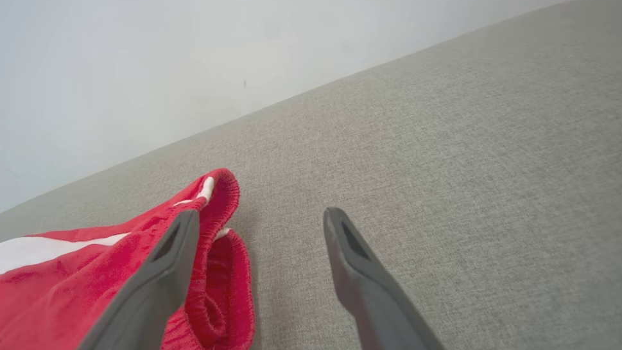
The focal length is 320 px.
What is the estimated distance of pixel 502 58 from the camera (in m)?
0.32

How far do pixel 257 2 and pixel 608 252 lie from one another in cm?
54.4

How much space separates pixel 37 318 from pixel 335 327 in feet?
0.67

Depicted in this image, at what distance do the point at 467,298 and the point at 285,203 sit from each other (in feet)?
0.43

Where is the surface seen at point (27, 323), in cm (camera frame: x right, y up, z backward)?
(-19.5, -10.2, -18.1)

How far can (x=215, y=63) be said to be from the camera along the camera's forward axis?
57.3 cm

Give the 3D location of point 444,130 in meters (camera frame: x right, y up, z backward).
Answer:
(0.097, 0.032, -0.249)

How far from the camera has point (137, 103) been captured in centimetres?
59.6

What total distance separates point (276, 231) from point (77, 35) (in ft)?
1.89

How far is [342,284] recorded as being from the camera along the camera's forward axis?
8.7 cm

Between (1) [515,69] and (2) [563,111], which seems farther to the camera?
(1) [515,69]

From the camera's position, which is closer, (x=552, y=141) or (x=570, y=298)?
(x=570, y=298)

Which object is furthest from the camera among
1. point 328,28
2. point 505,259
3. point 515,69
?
point 328,28

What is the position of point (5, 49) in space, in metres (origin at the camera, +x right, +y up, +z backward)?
(-0.561, 0.236, -0.526)

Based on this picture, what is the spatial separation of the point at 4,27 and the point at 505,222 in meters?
0.78

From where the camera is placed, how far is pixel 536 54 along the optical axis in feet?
1.00

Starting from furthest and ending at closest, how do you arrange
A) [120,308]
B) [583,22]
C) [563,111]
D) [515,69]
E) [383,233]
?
1. [583,22]
2. [515,69]
3. [563,111]
4. [383,233]
5. [120,308]

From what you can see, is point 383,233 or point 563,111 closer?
point 383,233

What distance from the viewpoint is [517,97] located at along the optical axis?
0.841ft

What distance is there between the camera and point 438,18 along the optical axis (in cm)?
56.8

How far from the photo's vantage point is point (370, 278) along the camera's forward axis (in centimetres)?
8.0

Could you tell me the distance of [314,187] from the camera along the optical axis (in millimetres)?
237

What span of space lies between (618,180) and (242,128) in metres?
0.33
